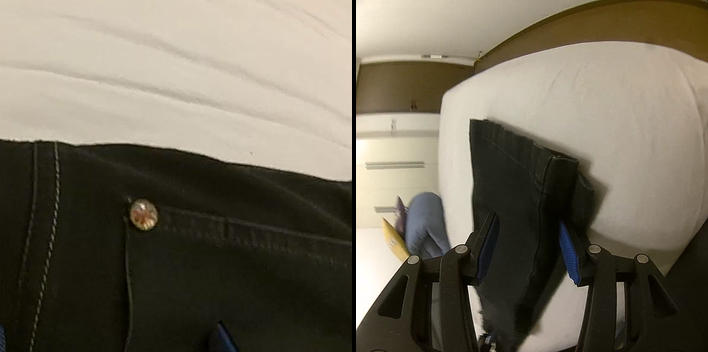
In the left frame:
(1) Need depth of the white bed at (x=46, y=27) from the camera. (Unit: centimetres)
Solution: I'd say 25.2 cm.
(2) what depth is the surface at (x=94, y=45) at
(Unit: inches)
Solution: Around 9.9 in.
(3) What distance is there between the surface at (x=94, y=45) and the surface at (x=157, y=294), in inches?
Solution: That's roughly 7.6 in.
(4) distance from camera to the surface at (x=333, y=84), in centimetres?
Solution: The surface at (x=333, y=84) sits about 33.3 cm away.
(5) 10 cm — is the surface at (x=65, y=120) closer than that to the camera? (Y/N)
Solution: N
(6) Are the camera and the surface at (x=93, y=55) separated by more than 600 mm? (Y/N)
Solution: N
